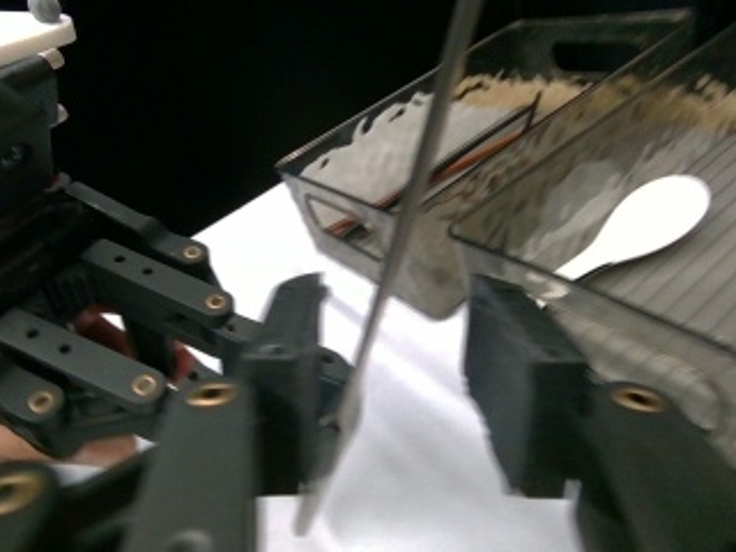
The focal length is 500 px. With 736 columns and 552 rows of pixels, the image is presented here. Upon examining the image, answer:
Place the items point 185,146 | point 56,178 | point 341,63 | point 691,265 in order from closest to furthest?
point 56,178
point 691,265
point 185,146
point 341,63

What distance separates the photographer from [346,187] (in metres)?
0.404

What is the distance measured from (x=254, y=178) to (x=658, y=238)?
0.651 m

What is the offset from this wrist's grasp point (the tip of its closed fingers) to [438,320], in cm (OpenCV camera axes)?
(3.7, 2.0, 18.4)

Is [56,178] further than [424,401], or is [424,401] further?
[424,401]

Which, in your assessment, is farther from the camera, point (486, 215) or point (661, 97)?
point (661, 97)

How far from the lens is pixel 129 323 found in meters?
0.168

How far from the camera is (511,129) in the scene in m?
0.446

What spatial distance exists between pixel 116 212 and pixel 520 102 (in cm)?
41.7

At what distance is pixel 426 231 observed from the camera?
26.0 cm

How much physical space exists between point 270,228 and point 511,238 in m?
0.261

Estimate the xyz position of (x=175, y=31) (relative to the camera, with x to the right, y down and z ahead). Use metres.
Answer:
(-0.263, -0.335, 0.668)

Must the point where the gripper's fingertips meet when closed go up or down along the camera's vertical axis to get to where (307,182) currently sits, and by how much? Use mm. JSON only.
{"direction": "up", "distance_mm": 67}

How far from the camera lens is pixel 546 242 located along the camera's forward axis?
0.275 meters

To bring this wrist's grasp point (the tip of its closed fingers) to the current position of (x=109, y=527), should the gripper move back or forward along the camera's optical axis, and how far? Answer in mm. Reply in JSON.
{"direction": "back", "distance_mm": 54}

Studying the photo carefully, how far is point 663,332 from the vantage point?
156 millimetres

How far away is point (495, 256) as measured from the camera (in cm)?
20.4

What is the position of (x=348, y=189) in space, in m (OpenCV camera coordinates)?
(-0.016, -0.070, 0.407)

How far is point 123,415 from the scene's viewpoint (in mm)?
123

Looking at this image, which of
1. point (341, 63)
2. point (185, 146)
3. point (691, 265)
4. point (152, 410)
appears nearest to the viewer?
point (152, 410)

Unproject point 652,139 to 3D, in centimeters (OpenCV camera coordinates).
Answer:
(16.5, -8.0, 29.7)

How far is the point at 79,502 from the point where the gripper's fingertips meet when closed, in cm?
7.0

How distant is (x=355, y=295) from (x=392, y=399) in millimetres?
96

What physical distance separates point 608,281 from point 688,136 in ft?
0.398

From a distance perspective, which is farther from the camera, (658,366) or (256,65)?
(256,65)

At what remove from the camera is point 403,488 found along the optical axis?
0.732ft

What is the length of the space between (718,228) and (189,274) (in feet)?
0.915
